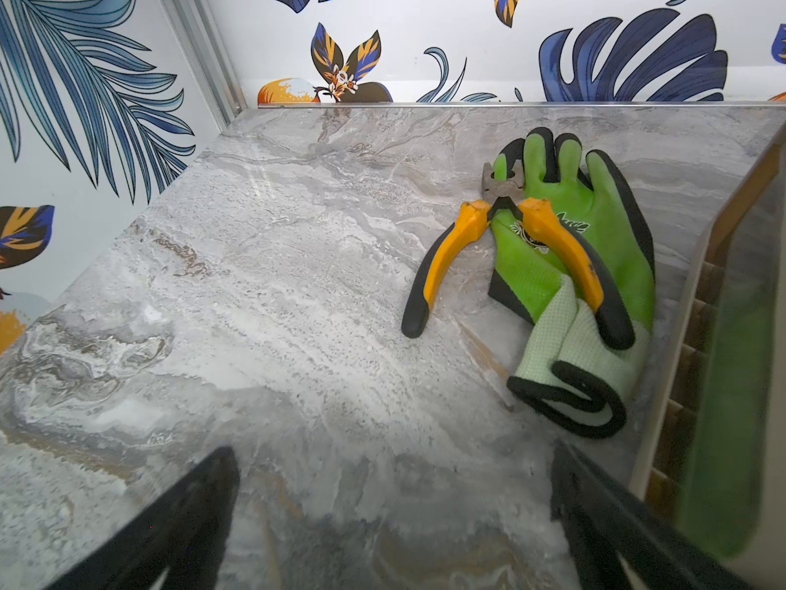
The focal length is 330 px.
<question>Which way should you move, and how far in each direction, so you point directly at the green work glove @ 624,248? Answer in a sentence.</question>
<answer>That's 137 mm right and 14 mm up.</answer>
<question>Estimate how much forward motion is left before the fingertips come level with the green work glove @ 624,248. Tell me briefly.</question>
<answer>Looks like 122 mm.</answer>
